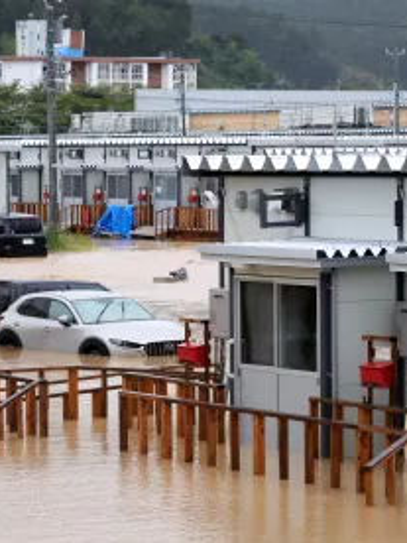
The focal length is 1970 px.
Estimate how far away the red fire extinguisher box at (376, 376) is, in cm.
2171.9
